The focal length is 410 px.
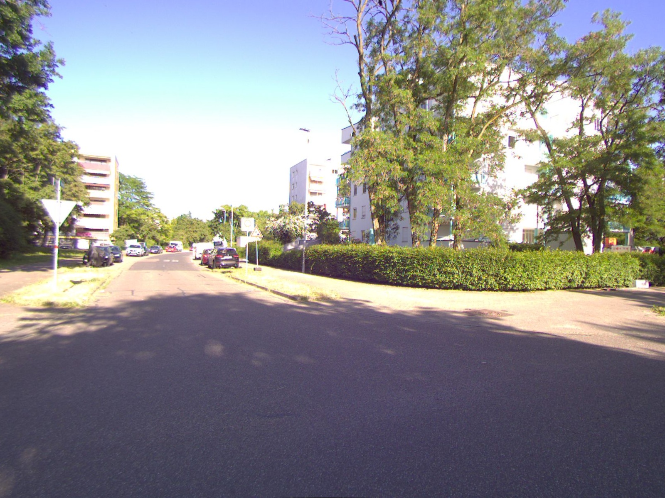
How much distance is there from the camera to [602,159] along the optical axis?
24.0m

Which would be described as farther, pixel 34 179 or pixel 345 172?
pixel 34 179

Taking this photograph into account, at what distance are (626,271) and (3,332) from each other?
74.9ft

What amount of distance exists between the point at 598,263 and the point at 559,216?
1104cm

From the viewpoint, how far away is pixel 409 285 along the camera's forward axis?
16.2 metres

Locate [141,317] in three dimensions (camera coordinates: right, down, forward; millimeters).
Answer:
(-4132, 1418, 8767)

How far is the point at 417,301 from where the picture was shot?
40.7 ft

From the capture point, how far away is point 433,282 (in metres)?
16.1

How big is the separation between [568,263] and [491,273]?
3570 millimetres

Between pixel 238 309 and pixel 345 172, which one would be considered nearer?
pixel 238 309

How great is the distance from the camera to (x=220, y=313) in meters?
9.31

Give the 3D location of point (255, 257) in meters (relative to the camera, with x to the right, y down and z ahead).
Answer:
(-7.06, 0.75, 37.24)

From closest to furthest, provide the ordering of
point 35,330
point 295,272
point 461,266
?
point 35,330, point 461,266, point 295,272

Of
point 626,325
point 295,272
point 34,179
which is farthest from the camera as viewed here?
point 34,179

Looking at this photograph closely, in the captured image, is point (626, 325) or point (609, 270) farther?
point (609, 270)

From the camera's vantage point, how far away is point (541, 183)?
25957 mm

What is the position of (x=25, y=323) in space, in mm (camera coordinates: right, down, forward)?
(-6023, 1414, 7968)

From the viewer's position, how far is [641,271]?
1985 centimetres

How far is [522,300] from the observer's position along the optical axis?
13.0 metres

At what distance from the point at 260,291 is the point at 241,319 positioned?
6.25 metres

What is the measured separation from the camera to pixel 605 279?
18047 mm

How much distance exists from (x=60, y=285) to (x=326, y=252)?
40.8 ft

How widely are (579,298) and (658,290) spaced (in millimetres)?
5850
